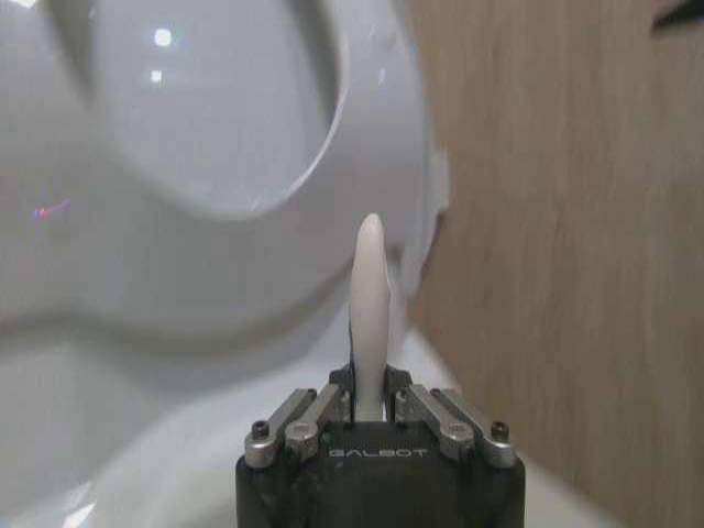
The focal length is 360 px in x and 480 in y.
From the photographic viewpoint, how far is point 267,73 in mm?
339

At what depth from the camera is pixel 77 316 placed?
0.654 feet

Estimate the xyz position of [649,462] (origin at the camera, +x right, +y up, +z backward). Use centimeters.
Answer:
(42.1, -20.4, -50.1)

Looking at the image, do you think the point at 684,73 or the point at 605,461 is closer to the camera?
the point at 684,73

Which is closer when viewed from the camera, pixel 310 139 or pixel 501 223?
pixel 310 139

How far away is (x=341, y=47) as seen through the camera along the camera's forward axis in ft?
1.021

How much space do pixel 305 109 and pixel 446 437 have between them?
29.1 centimetres

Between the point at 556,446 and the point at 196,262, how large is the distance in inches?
24.86

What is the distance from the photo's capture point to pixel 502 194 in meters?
0.607

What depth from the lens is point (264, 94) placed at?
1.099ft

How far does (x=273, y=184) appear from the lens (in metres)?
0.326

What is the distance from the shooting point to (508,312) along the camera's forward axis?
63.9cm

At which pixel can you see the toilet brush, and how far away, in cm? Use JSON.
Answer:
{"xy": [370, 314], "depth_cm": 18.8}

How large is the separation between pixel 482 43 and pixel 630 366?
45.0 centimetres

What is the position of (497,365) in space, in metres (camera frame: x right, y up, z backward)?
(0.276, -0.136, -0.676)

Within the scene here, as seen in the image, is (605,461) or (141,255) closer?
(141,255)

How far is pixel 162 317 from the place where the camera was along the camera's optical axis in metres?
0.231

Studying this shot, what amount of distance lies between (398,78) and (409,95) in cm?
1.6
